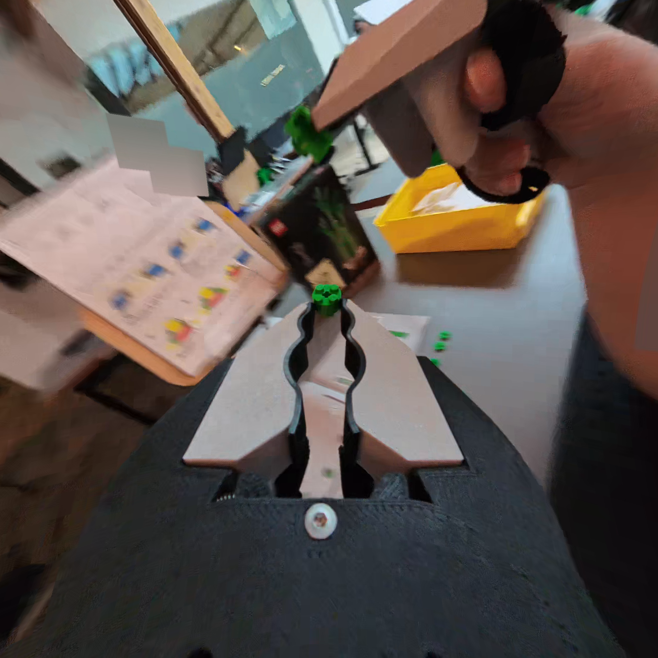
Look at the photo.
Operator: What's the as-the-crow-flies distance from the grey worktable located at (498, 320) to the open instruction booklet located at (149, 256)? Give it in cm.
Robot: 61.5 centimeters.
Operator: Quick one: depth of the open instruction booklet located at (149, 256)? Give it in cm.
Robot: 50.6 centimeters.
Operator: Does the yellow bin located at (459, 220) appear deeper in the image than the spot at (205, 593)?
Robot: Yes.
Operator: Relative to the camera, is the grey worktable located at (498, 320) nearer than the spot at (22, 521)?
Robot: Yes.
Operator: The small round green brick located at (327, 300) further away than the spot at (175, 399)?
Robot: No.
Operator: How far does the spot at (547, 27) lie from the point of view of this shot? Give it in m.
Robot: 0.098 meters.
